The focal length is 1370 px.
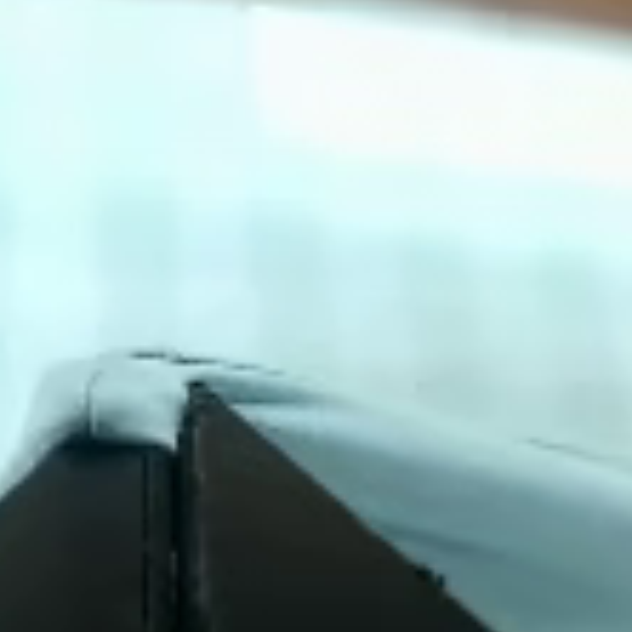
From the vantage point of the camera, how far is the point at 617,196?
75.3 cm

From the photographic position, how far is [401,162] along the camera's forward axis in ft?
2.324

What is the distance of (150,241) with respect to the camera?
0.631 metres

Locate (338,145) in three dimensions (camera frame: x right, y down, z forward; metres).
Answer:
(0.012, -0.087, 0.698)

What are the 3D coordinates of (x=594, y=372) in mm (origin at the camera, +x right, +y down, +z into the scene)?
(137, 28, 696)

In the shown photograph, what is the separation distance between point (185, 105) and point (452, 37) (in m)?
0.172

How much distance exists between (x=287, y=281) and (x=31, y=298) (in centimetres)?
12.5

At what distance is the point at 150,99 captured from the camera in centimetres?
66.4

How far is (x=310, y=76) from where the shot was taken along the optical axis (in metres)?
0.707

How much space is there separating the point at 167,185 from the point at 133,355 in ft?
0.310

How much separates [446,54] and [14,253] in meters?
0.278

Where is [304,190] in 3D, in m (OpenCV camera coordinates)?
(-0.006, -0.062, 0.678)

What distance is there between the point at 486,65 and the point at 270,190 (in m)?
0.163

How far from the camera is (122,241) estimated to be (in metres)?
0.626

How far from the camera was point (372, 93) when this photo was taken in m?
0.718

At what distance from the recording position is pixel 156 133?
65.9 cm

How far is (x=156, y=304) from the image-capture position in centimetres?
61.8

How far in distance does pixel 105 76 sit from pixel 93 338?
14.1 centimetres
